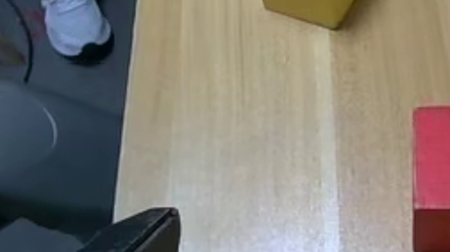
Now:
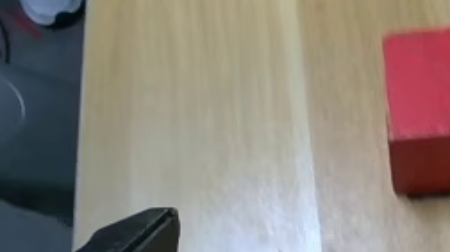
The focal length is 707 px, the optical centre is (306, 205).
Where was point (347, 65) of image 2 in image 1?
[375, 126]
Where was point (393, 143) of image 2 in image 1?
[418, 211]
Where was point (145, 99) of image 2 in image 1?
[182, 143]
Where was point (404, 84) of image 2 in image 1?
[431, 157]
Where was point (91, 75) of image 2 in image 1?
[133, 117]
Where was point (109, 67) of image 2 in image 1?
[150, 110]
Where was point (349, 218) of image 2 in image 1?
out of view
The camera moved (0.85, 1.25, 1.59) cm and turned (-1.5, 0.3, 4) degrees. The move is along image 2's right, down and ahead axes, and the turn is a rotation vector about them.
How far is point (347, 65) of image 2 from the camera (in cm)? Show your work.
Match in image 1: (375, 126)
Lens distortion: small
Corrected for the turn = (375, 126) rotated by (1.5, -0.3, -4) degrees = (365, 103)
Parallax in y = 103 - 65 = 38 px
Pixels from centre = 103 - 205 = -102 px
Depth = (focal length * move down - pixels from centre * move ahead) / parallax = (707 * 1.25 - (-102) * 1.59) / 38 = (883.75 - (-162.18)) / 38 = 1045.93 / 38 = 27.5 cm
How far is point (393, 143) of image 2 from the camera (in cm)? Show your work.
Match in image 1: (418, 211)
Lens distortion: small
Corrected for the turn = (418, 211) rotated by (1.5, -0.3, -4) degrees = (414, 185)
Parallax in y = 185 - 143 = 42 px
Pixels from centre = 185 - 205 = -20 px
Depth = (focal length * move down - pixels from centre * move ahead) / parallax = (707 * 1.25 - (-20) * 1.59) / 42 = (883.75 - (-31.8)) / 42 = 915.55 / 42 = 21.8 cm
